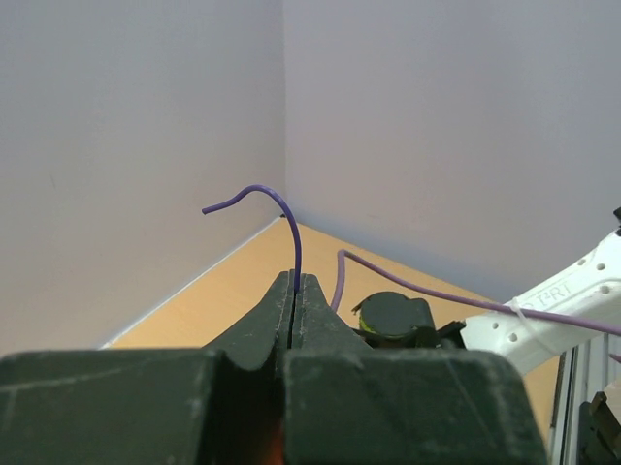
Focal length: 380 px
Query: ok so the surface at (363, 223) and the surface at (145, 300), which one is further away from the camera in this shot
[A] the surface at (363, 223)
[B] the surface at (145, 300)
Result: A
Query: checking depth order, the surface at (479, 286) or the surface at (155, 214) nearer the camera?
[A] the surface at (479, 286)
[B] the surface at (155, 214)
Result: B
Query: Work out which of the surface at (180, 304) and the surface at (241, 260) is closer to the camera.
[A] the surface at (180, 304)
[B] the surface at (241, 260)
Result: A
Query: Please report the distance between the lens and the surface at (377, 73).
[A] 0.312 meters
[B] 0.486 meters
[C] 0.200 meters
[D] 0.756 meters
Result: D
Query: Roughly how far is the surface at (377, 73) from the surface at (180, 304) in the actual scene?
[A] 1.145 meters
[B] 0.335 meters
[C] 0.619 meters
Result: C
